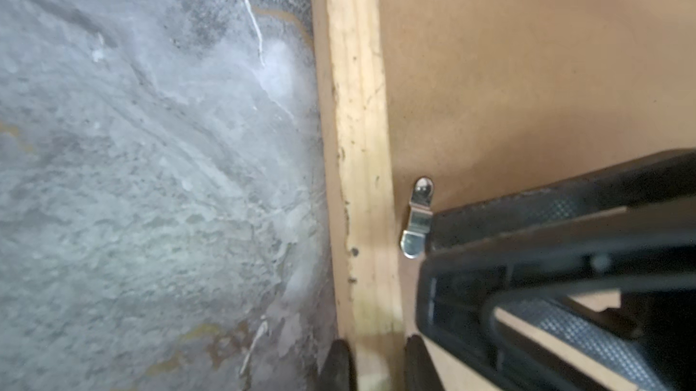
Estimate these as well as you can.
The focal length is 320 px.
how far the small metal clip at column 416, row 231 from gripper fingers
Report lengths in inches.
1.4 inches
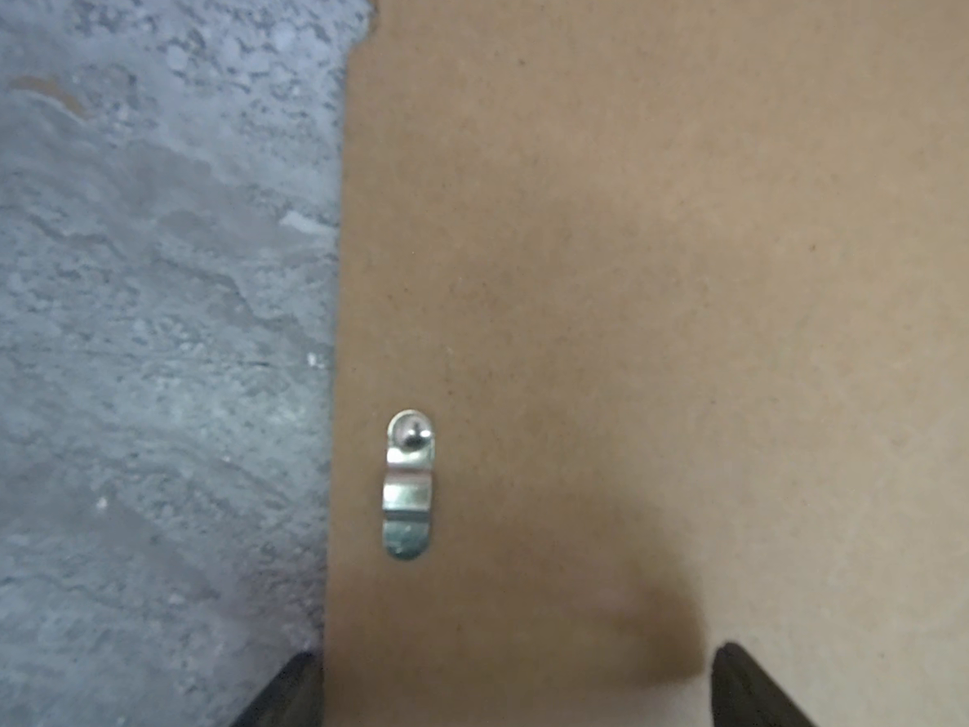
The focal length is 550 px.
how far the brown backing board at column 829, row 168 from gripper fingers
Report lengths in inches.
3.9 inches
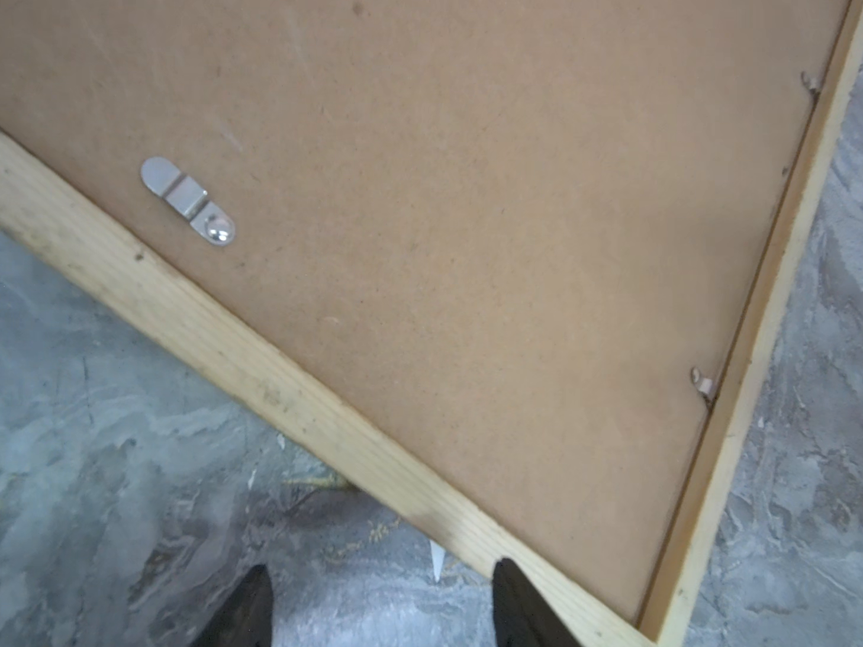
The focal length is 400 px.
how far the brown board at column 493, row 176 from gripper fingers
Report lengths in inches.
4.8 inches
